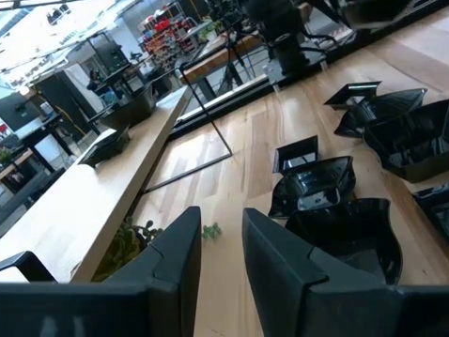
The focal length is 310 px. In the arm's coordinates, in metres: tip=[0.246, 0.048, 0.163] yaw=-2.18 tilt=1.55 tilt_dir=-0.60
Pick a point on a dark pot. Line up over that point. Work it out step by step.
Dark pot: pixel (433, 140)
Spot straight below the gripper: below the picture
Offset right in the picture ≈ 0.196 m
Offset up in the picture ≈ 0.222 m
Picture right, in the arm's axes = (cos(yaw), sin(yaw)) = (cos(-2.18), sin(-2.18)) = (-0.572, -0.820)
Picture up, in the arm's axes = (-sin(yaw), cos(yaw)) = (0.820, -0.572)
Move = offset right × picture right + offset up × picture up = 0.196 × (-0.572, -0.820) + 0.222 × (0.820, -0.572) = (0.070, -0.288) m
Goal = tip + move = (0.246, 0.048) + (0.070, -0.288) = (0.316, -0.240) m
Distance to move = √(0.070² + (-0.288)²) = 0.296 m
Lined up before the move (within 0.02 m)? 0.296 ≥ 0.02, so no
